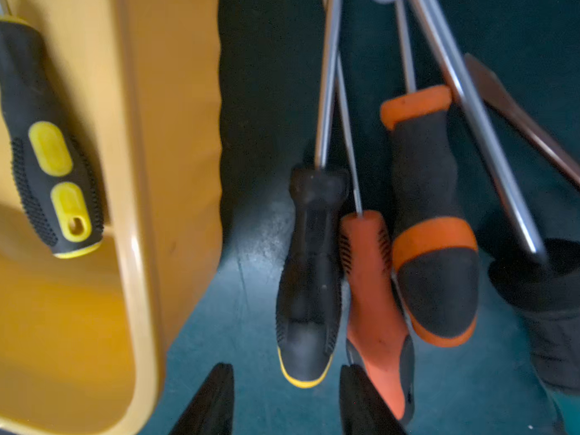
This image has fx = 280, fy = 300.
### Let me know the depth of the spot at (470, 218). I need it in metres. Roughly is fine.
Its depth is about 0.11 m.

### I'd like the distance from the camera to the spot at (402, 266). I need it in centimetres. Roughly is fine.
That's 9 cm.

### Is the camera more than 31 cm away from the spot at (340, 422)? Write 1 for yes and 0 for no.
0

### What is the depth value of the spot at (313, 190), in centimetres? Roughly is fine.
Maybe 10 cm.

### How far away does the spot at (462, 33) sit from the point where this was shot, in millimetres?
The camera is 92 mm from the spot at (462, 33).

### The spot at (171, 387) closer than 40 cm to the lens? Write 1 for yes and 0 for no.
1

